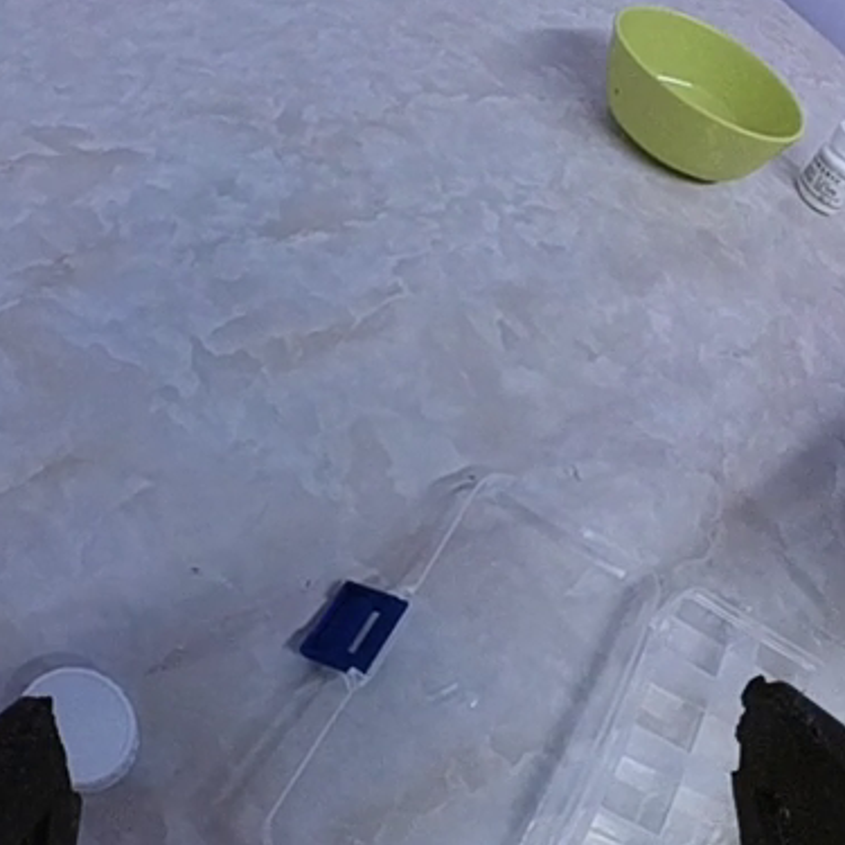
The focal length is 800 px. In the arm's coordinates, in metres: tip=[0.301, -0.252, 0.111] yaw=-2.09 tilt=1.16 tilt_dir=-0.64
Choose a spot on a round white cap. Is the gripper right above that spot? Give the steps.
Round white cap: at (98, 722)
Going straight down, the gripper lands at: (290, 816)
Offset right in the picture ≈ -0.048 m
Offset up in the picture ≈ 0.017 m
Picture right, in the arm's axes = (cos(yaw), sin(yaw)) = (cos(-2.09), sin(-2.09)) = (-0.496, -0.868)
Picture up, in the arm's axes = (-sin(yaw), cos(yaw)) = (0.868, -0.496)
Move = offset right × picture right + offset up × picture up = -0.048 × (-0.496, -0.868) + 0.017 × (0.868, -0.496) = (0.039, 0.033) m
Goal = tip + move = (0.301, -0.252) + (0.039, 0.033) = (0.340, -0.219) m
Length of the move = √(0.039² + 0.033²) = 0.051 m
Lined up (within 0.02 m)? 0.051 ≥ 0.02, so no
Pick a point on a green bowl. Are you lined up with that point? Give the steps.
Green bowl: at (728, 91)
Going straight down, the gripper lands at: (290, 816)
Offset right in the picture ≈ 0.217 m
Offset up in the picture ≈ 0.350 m
Picture right, in the arm's axes = (cos(yaw), sin(yaw)) = (cos(-2.09), sin(-2.09)) = (-0.496, -0.868)
Picture up, in the arm's axes = (-sin(yaw), cos(yaw)) = (0.868, -0.496)
Move = offset right × picture right + offset up × picture up = 0.217 × (-0.496, -0.868) + 0.350 × (0.868, -0.496) = (0.196, -0.362) m
Goal = tip + move = (0.301, -0.252) + (0.196, -0.362) = (0.497, -0.614) m
Length of the move = √(0.196² + (-0.362)²) = 0.412 m
Lined up (within 0.02 m)? 0.412 ≥ 0.02, so no
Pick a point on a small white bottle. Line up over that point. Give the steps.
Small white bottle: at (832, 174)
Going straight down, the gripper lands at: (290, 816)
Offset right in the picture ≈ 0.277 m
Offset up in the picture ≈ 0.302 m
Picture right, in the arm's axes = (cos(yaw), sin(yaw)) = (cos(-2.09), sin(-2.09)) = (-0.496, -0.868)
Picture up, in the arm's axes = (-sin(yaw), cos(yaw)) = (0.868, -0.496)
Move = offset right × picture right + offset up × picture up = 0.277 × (-0.496, -0.868) + 0.302 × (0.868, -0.496) = (0.125, -0.390) m
Goal = tip + move = (0.301, -0.252) + (0.125, -0.390) = (0.426, -0.642) m
Length of the move = √(0.125² + (-0.390)²) = 0.410 m
Lined up already (within 0.02 m)? 0.410 ≥ 0.02, so no
